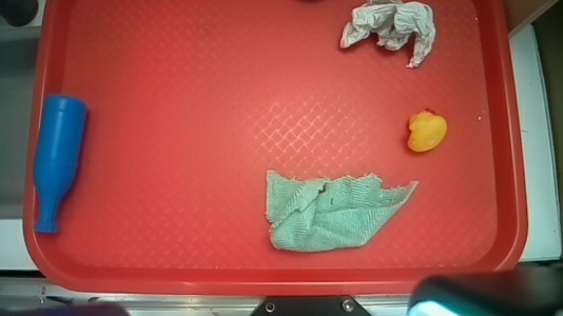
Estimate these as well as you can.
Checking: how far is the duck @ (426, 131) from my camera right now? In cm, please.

About 27.1 cm from the camera.

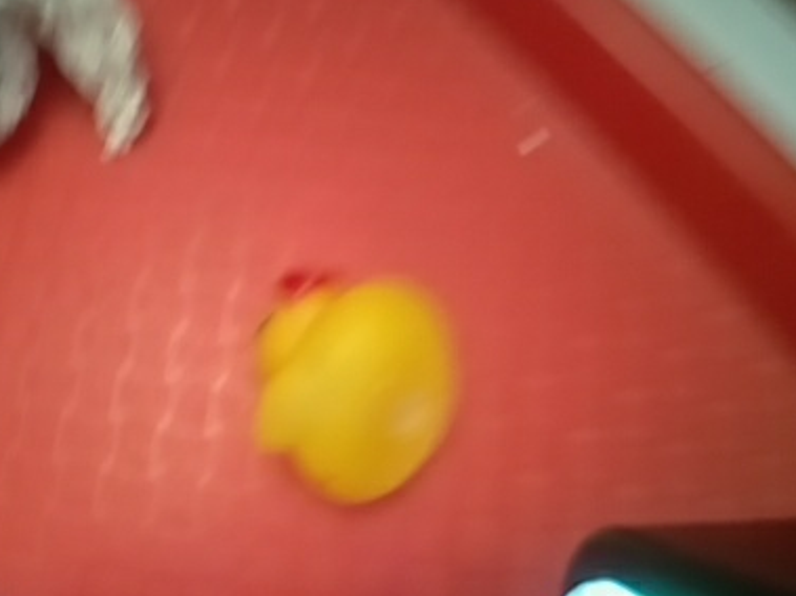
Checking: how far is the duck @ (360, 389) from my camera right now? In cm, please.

About 9.5 cm from the camera.

